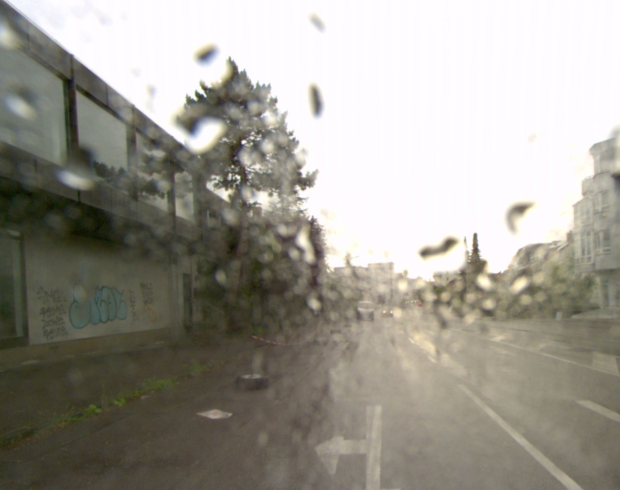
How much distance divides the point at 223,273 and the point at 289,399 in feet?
50.8

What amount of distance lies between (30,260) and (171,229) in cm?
481

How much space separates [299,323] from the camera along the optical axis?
3188 centimetres

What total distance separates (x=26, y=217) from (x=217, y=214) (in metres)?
13.2

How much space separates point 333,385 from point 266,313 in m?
16.4

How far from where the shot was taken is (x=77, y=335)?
12615 millimetres

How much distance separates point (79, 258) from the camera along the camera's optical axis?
13075mm

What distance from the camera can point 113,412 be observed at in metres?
6.79

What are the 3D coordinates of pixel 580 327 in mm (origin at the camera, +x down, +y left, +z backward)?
(4548, -15514, -21585)

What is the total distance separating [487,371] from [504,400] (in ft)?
10.0

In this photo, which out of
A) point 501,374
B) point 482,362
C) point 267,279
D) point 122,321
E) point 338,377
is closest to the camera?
point 501,374

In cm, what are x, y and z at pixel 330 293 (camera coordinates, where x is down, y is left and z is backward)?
(526, -251, -4524)

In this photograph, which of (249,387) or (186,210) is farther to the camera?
(186,210)

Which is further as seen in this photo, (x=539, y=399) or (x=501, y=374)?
(x=501, y=374)

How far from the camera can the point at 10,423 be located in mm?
6195

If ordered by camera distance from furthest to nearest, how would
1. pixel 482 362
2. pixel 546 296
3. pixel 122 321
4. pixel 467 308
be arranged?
pixel 467 308 → pixel 546 296 → pixel 122 321 → pixel 482 362

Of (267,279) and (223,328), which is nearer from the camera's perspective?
(223,328)

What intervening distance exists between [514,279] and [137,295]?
229 ft

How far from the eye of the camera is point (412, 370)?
32.6 ft

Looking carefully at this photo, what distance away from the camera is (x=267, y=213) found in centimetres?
3082

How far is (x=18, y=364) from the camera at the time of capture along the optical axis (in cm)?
1053

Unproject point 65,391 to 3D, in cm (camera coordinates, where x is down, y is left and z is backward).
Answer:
(274, 442, -820)

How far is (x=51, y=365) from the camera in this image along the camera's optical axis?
11.6 metres
